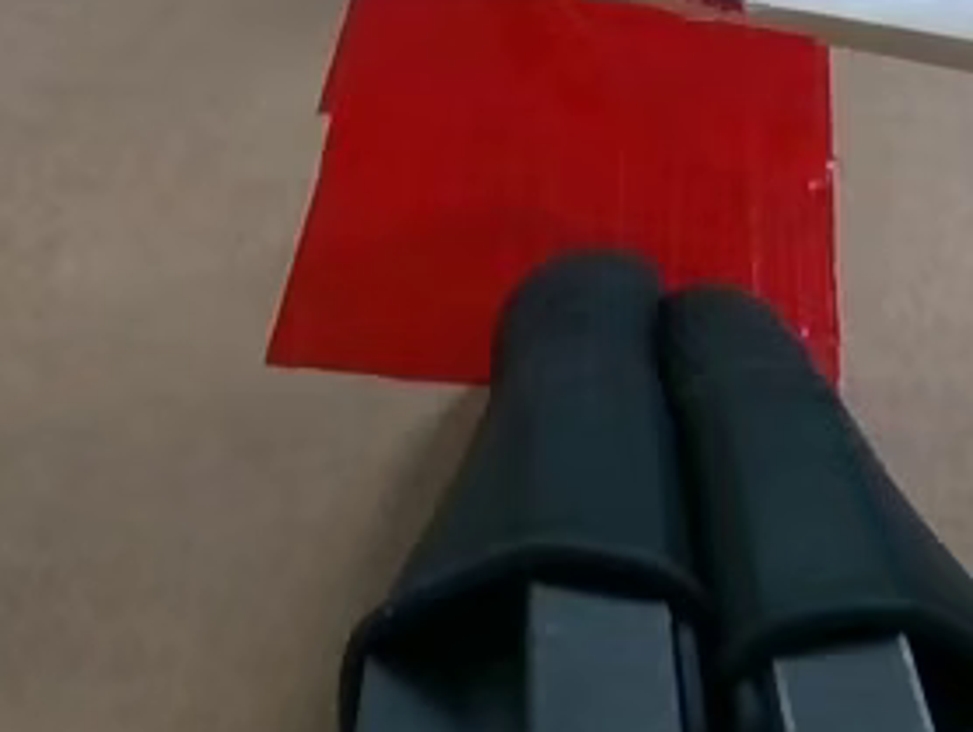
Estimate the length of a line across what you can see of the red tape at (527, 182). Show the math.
True size: about 4.6 cm
Opposite edges: (321, 160), (835, 217)
Size in the image = sqrt((835 - 321)^2 + (217 - 160)^2) = 517 px
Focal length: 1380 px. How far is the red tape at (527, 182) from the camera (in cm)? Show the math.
Distance = focal length * true size / size in the image = 1380 * 4.6 / 517 = 12.3 cm
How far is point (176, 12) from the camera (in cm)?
13.1
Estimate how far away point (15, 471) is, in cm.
9.8
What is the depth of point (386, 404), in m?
0.103
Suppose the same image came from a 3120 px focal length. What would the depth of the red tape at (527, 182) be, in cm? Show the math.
Distance = focal length * true size / size in the image = 3120 * 4.6 / 517 = 27.8 cm
